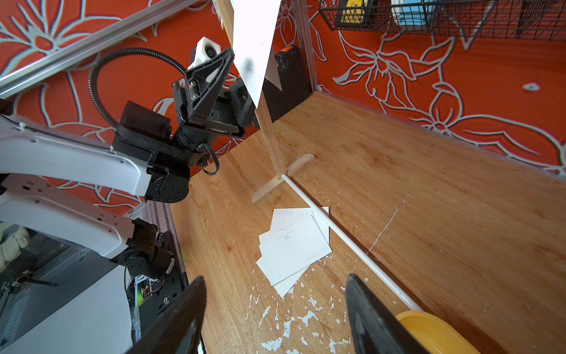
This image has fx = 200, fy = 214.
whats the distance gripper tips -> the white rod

approximately 33.6 cm

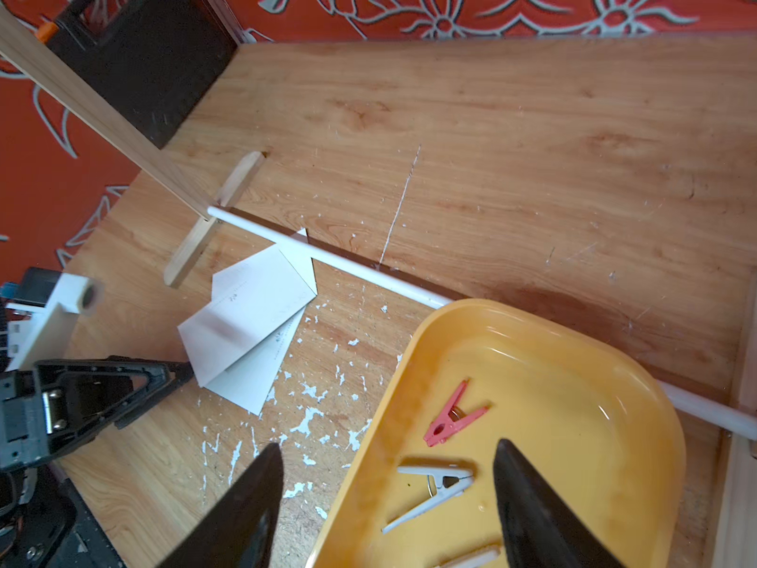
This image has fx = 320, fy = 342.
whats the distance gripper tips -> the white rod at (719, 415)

approximately 23.7 cm

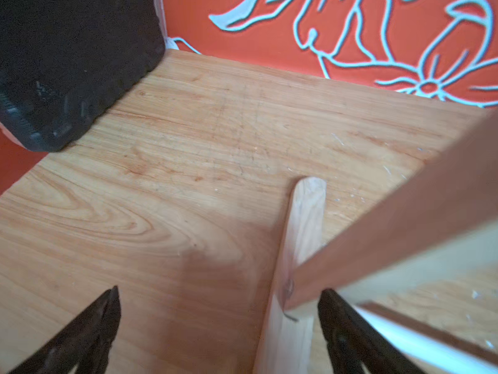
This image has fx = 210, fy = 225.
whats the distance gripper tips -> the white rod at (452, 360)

approximately 16.4 cm

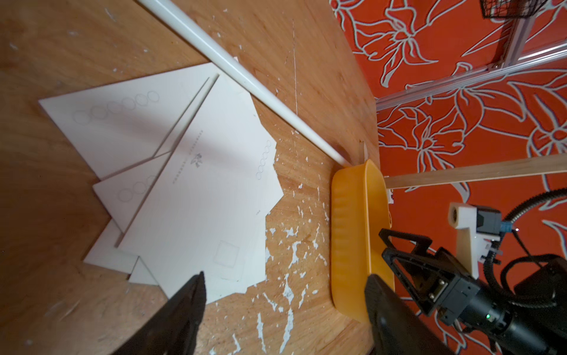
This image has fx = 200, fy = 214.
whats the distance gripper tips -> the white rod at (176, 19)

approximately 17.4 cm

